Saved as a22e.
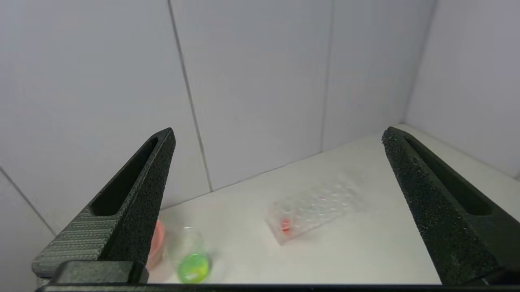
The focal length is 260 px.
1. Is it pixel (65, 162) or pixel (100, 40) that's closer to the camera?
pixel (100, 40)
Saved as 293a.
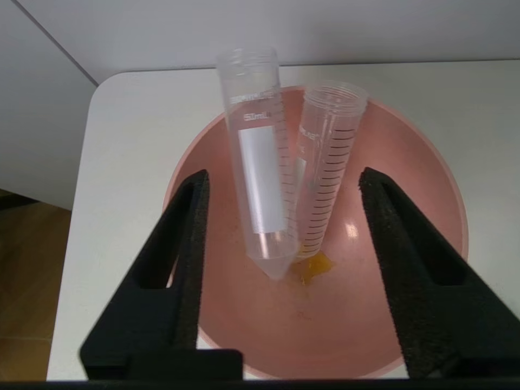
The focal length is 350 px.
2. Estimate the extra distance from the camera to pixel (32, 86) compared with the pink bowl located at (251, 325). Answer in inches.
approximately 4.2 inches
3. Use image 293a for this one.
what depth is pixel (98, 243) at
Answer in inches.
approximately 10.3 inches
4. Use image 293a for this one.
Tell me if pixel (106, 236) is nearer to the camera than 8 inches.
no
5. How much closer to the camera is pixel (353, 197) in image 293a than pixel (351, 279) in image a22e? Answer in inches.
13.1 inches
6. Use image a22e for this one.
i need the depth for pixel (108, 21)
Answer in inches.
approximately 18.5 inches
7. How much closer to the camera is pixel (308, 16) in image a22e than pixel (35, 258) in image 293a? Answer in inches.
15.4 inches
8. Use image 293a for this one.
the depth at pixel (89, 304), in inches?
approximately 9.9 inches
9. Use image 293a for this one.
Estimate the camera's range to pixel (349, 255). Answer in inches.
approximately 9.0 inches
